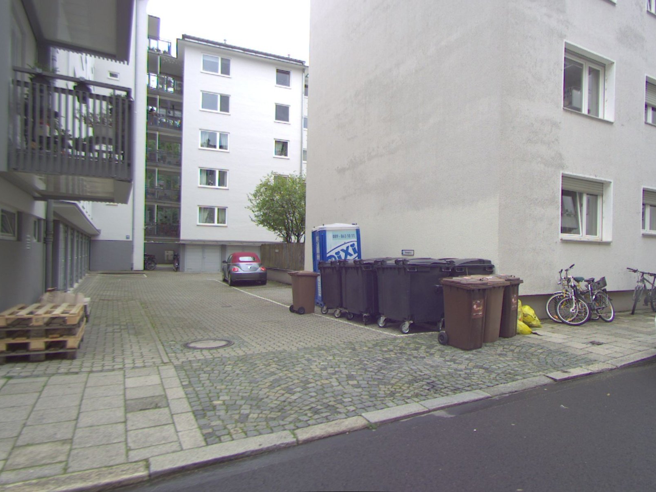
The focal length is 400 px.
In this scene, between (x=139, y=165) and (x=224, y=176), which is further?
(x=224, y=176)

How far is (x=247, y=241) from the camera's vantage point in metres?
31.8

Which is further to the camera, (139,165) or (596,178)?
(139,165)

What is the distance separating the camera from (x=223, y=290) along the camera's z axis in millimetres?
16198

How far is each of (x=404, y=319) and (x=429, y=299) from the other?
0.57 m

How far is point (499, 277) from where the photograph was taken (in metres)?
6.74

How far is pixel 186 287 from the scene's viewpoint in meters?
16.7

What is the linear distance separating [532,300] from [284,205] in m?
14.4

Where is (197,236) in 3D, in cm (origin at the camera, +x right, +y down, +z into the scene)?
(-978, -67, 3103)

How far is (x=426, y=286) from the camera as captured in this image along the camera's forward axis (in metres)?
7.13

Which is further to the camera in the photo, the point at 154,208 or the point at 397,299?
the point at 154,208

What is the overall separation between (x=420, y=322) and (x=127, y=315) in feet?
20.4

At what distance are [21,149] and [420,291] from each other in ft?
19.9

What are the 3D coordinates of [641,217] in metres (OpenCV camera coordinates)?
(8.71, -0.76, 10.77)

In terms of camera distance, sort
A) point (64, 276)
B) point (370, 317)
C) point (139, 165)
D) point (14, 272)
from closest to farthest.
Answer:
point (14, 272)
point (370, 317)
point (64, 276)
point (139, 165)

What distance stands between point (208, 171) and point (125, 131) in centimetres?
3112

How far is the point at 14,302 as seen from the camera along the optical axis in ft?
22.2

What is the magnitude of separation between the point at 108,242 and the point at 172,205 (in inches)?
316

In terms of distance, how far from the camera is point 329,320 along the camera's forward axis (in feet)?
29.1

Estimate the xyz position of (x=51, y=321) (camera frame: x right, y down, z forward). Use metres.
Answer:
(-3.61, 0.95, 5.48)

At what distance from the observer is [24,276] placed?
7521mm

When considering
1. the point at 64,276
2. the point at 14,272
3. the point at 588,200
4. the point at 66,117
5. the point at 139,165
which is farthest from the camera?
the point at 139,165

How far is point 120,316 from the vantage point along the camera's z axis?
8.64m
